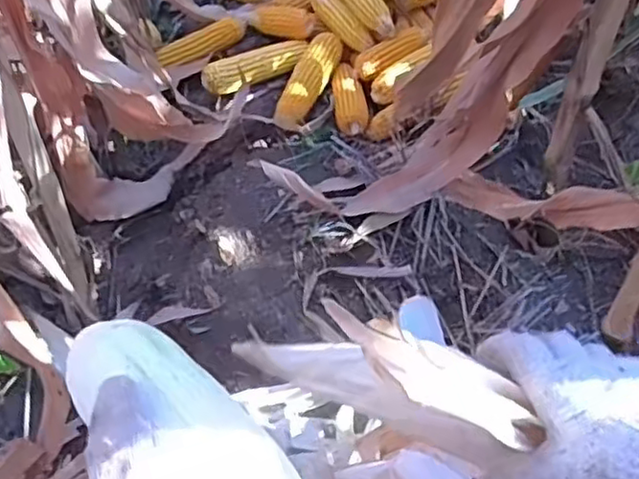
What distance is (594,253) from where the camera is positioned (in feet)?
3.21

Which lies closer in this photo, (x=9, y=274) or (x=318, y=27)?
(x=9, y=274)

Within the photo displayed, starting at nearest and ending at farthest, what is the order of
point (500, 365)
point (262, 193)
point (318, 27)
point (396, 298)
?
point (500, 365) < point (396, 298) < point (262, 193) < point (318, 27)

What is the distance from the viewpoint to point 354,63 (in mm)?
1174

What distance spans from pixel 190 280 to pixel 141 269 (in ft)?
0.43

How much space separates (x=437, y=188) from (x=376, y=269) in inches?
6.29

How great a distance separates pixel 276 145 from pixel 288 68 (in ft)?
0.53

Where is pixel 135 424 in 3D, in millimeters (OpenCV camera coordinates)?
(-76, 76, 279)

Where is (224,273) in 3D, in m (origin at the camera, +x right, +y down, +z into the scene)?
(-0.132, 0.047, 0.942)

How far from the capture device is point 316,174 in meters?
1.08

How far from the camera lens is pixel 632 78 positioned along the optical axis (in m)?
1.17

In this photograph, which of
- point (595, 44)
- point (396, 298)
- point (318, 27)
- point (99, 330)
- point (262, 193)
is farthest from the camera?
point (318, 27)

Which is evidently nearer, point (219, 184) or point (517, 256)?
point (517, 256)

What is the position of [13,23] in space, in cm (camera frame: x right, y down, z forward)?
(-29.3, -20.7, 64.9)

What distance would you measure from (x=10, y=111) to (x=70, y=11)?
0.12 meters

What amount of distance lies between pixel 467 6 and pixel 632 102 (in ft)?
1.79

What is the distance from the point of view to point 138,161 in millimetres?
1211

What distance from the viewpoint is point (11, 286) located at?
94.7 cm

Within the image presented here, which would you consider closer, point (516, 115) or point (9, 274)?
point (9, 274)

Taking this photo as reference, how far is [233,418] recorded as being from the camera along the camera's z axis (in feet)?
0.98

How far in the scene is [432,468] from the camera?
579 mm

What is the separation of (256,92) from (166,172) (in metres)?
0.20

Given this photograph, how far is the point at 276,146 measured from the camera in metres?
1.10
